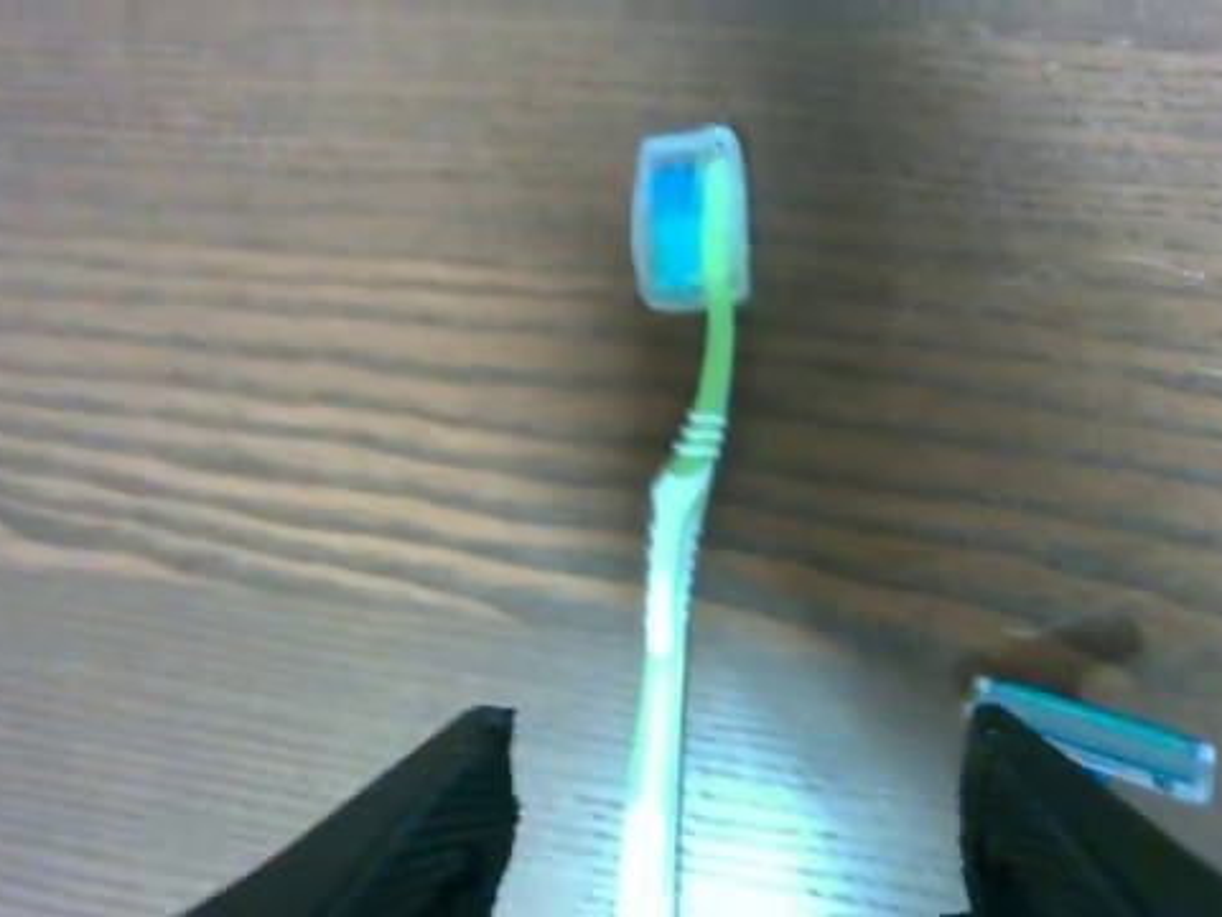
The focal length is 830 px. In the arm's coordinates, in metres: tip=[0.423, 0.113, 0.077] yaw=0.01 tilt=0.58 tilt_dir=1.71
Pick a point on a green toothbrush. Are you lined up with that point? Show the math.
Green toothbrush: at (693, 485)
Going straight down, the gripper lands at: (747, 660)
Gap right in the picture: about -0.013 m
Gap up in the picture: about 0.039 m
Picture right, in the arm's axes = (cos(yaw), sin(yaw)) = (cos(0.01), sin(0.01)) = (1.000, 0.010)
Picture up, in the arm's axes = (-sin(yaw), cos(yaw)) = (-0.010, 1.000)
Move = gap right * picture right + gap up * picture up = -0.013 * (1.000, 0.010) + 0.039 * (-0.010, 1.000) = (-0.013, 0.039) m
New position = tip + move = (0.423, 0.113) + (-0.013, 0.039) = (0.410, 0.152) m
Distance to move = sqrt((-0.013)^2 + 0.039^2) = 0.041 m
Lined up (within 0.02 m)? 0.041 >= 0.02, so no
